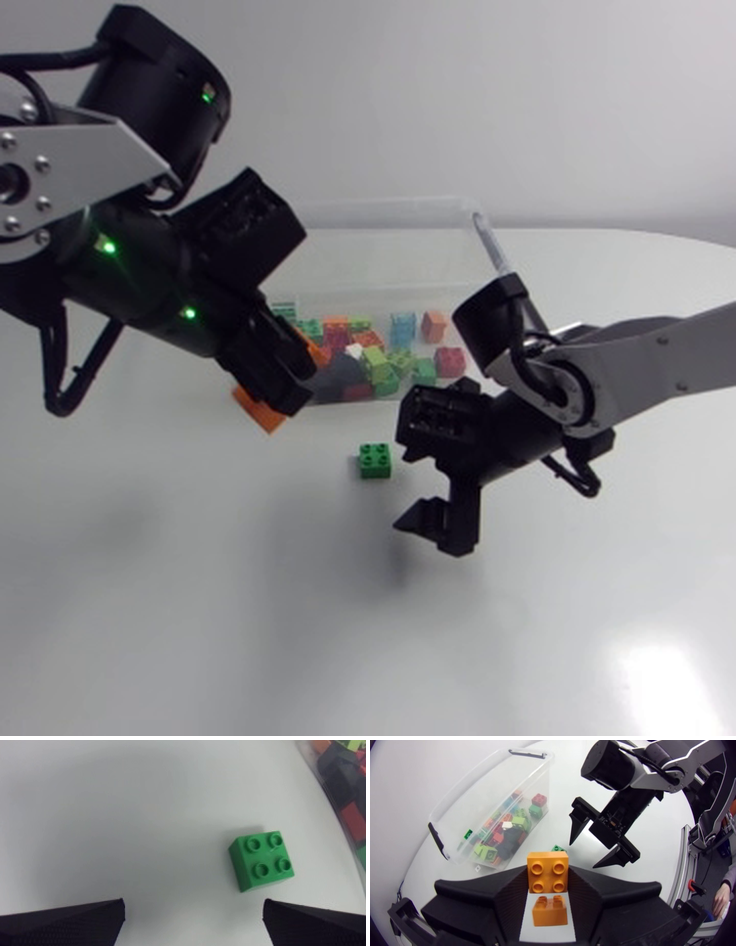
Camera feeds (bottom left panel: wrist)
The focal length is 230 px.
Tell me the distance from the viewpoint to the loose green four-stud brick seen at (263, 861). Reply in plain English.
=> The depth is 133 mm.
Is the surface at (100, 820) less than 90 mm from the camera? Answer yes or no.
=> No
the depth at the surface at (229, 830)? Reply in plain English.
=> Roughly 160 mm from the viewpoint.
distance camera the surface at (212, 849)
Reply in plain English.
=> It's 153 mm away.
